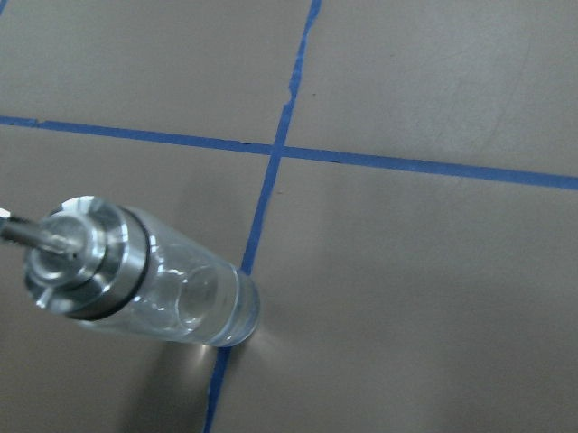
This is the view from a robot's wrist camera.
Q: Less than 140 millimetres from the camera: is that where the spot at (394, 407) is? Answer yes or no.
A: No.
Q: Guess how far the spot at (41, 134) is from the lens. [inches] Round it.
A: 17
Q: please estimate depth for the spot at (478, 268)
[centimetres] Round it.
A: 30
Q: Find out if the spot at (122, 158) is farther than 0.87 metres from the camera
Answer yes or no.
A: No.
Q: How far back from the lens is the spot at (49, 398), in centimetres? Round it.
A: 34
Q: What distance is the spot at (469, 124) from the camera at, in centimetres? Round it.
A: 33
